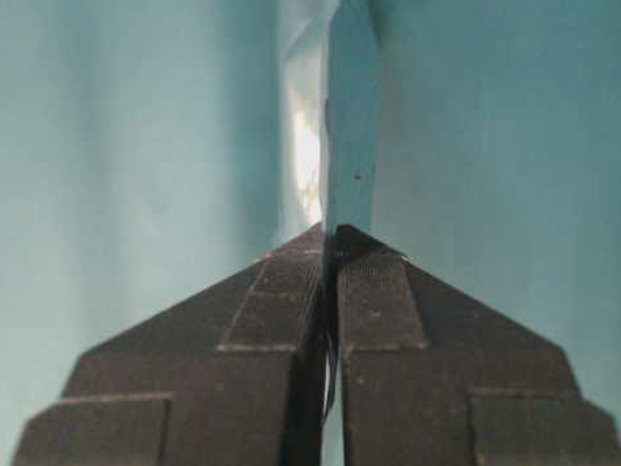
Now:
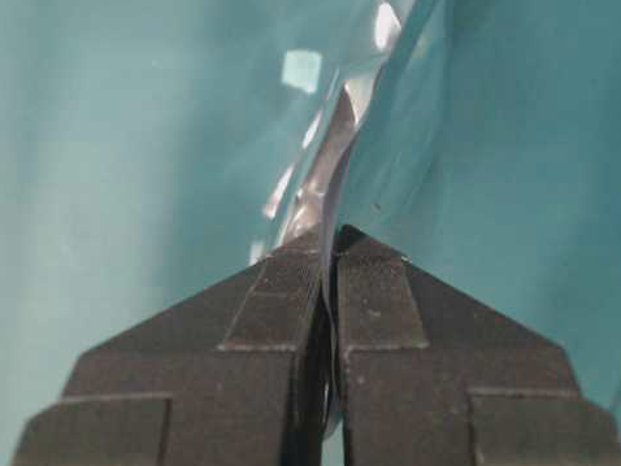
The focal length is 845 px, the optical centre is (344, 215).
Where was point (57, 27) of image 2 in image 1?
[97, 29]
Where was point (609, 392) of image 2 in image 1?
out of view
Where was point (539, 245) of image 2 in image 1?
[594, 134]
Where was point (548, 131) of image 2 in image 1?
[574, 19]
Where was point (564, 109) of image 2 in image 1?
out of view
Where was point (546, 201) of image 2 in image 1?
[590, 89]
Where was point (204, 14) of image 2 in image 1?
out of view
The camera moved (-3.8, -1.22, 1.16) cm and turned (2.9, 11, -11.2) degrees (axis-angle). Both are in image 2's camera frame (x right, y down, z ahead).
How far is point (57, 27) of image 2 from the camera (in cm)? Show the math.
Match in image 1: (97, 29)
Lens distortion: small
With the camera's turn undone = (97, 29) rotated by (-2.9, -11, 11.2) degrees = (-46, -2)
Shift in x = -46 - 57 = -103 px
Pixels from centre = -46 - 344 = -390 px
Depth = (focal length × move right - pixels from centre × move ahead) / shift = (845 × (-3.8) - (-390) × 1.16) / (-103) = (-3211 - (-452.4)) / (-103) = -2758.6 / (-103) = 26.8 cm
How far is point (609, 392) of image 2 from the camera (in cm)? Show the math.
Match in image 1: out of view, so can't triangulate
Depth ≈ 33.1 cm
